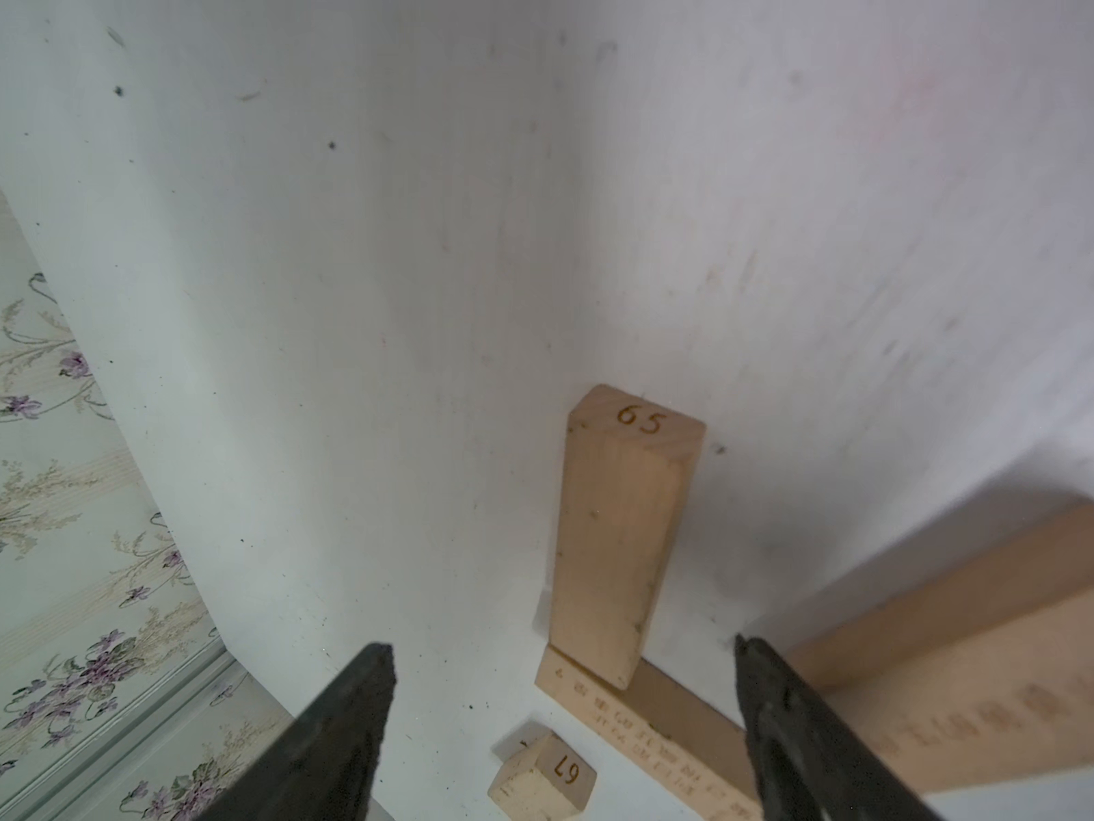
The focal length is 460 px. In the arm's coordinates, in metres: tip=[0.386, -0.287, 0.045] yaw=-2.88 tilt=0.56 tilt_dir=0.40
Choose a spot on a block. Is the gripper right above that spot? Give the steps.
Block: pixel (630, 442)
Where the gripper would land: (607, 602)
Offset right in the picture ≈ 0.002 m
Offset up in the picture ≈ 0.044 m
Picture right, in the arm's axes = (cos(yaw), sin(yaw)) = (cos(-2.88), sin(-2.88)) = (-0.966, -0.259)
Picture up, in the arm's axes = (-sin(yaw), cos(yaw)) = (0.259, -0.966)
Move = offset right × picture right + offset up × picture up = 0.002 × (-0.966, -0.259) + 0.044 × (0.259, -0.966) = (0.009, -0.043) m
Goal = tip + move = (0.386, -0.287) + (0.009, -0.043) = (0.395, -0.330) m
Length of the move = √(0.009² + (-0.043)²) = 0.044 m
Lined up (within 0.02 m)? 0.044 ≥ 0.02, so no
